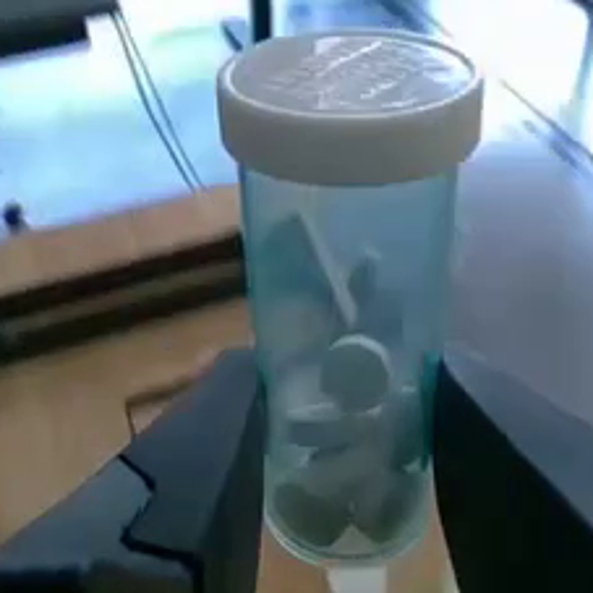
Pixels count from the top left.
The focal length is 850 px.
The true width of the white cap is 24 millimeters.
